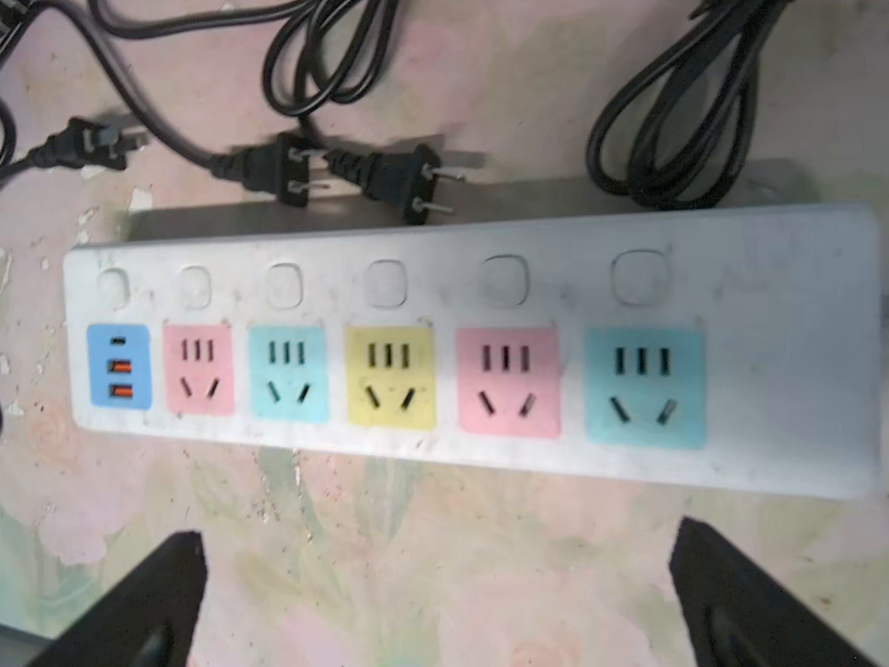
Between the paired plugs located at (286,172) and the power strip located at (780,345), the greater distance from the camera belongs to the paired plugs.
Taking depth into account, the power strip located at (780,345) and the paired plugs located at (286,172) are 0.18 metres apart.
